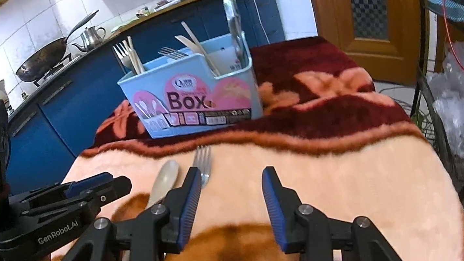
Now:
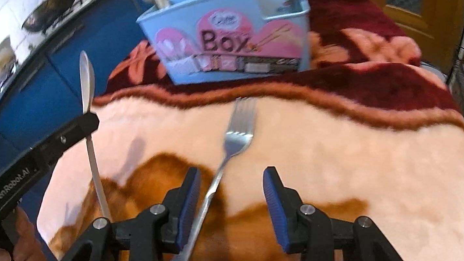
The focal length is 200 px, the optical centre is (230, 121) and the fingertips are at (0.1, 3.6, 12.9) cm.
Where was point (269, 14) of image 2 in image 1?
[221, 73]
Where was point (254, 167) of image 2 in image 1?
[210, 201]
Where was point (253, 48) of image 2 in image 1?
[210, 104]
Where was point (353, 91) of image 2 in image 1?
[297, 128]
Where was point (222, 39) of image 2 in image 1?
[184, 98]
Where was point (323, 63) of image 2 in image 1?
[276, 109]
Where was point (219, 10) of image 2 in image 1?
[179, 75]
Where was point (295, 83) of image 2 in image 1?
[246, 130]
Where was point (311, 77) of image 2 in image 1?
[262, 123]
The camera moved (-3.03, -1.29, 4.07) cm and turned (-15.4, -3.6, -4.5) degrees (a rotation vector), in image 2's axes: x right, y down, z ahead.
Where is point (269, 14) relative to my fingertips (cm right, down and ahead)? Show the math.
Match in image 1: (221, 73)
Lens distortion: too large to triangulate
Depth by eye ≈ 21.8 cm
Right of the camera ≈ 4.9 cm
Down from the camera ≈ -13.2 cm
From the fingertips = (right, down, depth) − fingertips = (4.9, -13.2, 21.8) − (0.1, 3.6, 12.9) = (4.8, -16.8, 8.9) cm
Would closing now pinch that exact spot? no
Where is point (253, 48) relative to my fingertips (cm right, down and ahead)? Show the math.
Match in image 1: (210, 104)
Lens distortion: too large to triangulate
Depth by eye ≈ 20.1 cm
Right of the camera ≈ 2.5 cm
Down from the camera ≈ -7.7 cm
From the fingertips = (right, down, depth) − fingertips = (2.5, -7.7, 20.1) − (0.1, 3.6, 12.9) = (2.4, -11.3, 7.2) cm
Would closing now pinch that exact spot? no
